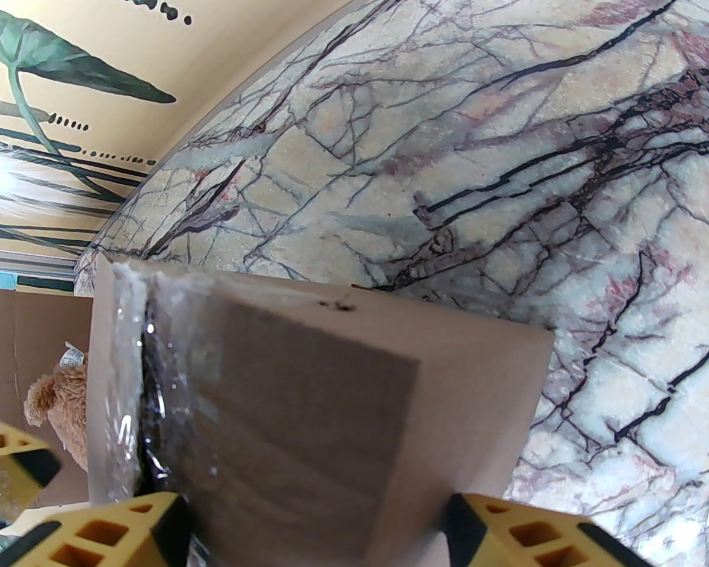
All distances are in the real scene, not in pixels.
- the point at x=417, y=18 to the point at x=274, y=15 dist: 14.3 cm
- depth of the point at x=417, y=18: 24.5 cm
- the point at x=274, y=15 camera distance: 30.4 cm
